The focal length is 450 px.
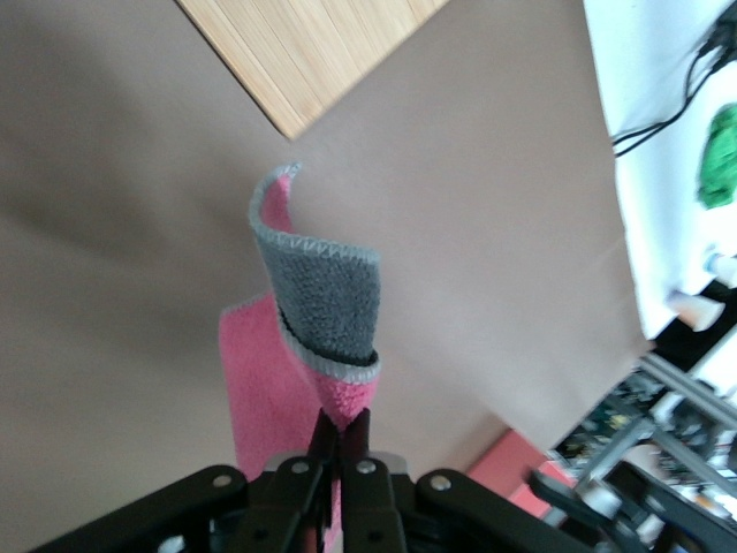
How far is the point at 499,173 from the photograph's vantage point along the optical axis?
21.72 inches

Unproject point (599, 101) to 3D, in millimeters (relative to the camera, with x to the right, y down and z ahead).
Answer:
(297, -234, 578)

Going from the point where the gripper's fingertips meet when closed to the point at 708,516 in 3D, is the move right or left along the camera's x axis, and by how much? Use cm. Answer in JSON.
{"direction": "right", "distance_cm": 27.4}

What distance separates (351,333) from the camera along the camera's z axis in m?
0.138

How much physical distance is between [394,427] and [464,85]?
1.619ft

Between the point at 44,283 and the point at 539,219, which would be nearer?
the point at 44,283

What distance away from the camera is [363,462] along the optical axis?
0.400 feet

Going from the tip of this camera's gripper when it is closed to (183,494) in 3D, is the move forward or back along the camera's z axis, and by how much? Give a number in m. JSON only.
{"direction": "back", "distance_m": 0.058}

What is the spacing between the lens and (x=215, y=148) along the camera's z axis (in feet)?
1.207

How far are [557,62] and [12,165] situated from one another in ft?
1.760

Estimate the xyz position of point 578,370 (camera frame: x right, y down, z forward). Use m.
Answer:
(0.438, 0.189, 0.943)

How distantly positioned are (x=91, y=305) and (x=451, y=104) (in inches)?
15.52

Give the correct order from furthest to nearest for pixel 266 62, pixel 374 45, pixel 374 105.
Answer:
pixel 374 105 > pixel 374 45 > pixel 266 62

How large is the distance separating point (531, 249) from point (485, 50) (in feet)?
0.989

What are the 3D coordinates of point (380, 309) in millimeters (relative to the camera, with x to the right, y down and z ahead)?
(10, 35, 556)

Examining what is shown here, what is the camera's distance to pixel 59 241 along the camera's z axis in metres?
0.345

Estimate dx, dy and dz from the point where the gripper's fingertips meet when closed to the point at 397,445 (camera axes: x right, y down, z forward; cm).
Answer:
(5.2, 20.4, 55.9)

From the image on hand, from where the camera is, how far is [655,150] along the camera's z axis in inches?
27.44

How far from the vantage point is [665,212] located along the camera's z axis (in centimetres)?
80.7

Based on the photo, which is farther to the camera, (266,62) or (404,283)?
(404,283)

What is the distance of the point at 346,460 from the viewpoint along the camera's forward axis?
126 millimetres

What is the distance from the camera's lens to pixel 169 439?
48.6 centimetres

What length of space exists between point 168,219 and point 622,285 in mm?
816

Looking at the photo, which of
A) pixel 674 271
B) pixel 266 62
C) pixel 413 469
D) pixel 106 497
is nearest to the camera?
pixel 266 62

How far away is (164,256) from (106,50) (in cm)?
16.2

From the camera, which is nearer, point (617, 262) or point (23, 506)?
point (23, 506)

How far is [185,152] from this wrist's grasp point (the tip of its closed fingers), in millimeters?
292
